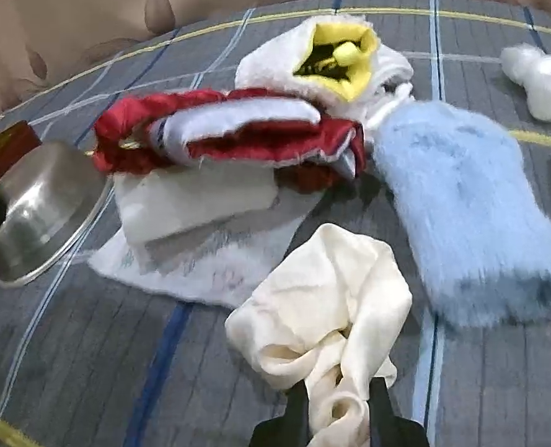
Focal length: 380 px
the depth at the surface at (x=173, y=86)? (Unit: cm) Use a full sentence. The surface at (x=173, y=86) appears at a camera distance of 34.4 cm.
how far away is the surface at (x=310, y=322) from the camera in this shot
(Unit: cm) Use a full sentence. The surface at (x=310, y=322) has a depth from the camera of 10.6 cm.
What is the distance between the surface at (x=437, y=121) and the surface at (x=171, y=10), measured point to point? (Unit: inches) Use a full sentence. Taking depth into account, the surface at (x=437, y=121) and the surface at (x=171, y=10) are 17.2 in apart.
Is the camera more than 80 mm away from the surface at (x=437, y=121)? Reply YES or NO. YES
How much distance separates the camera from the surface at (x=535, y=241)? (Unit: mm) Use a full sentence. Measured from the camera, the surface at (x=535, y=241) is 103 mm away.
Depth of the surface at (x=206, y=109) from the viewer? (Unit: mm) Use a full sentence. The distance from the camera to the surface at (x=206, y=109) is 129 mm.
